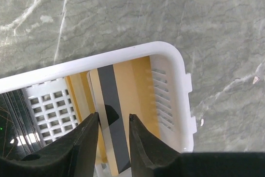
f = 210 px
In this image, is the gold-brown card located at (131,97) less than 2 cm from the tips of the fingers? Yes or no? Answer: No
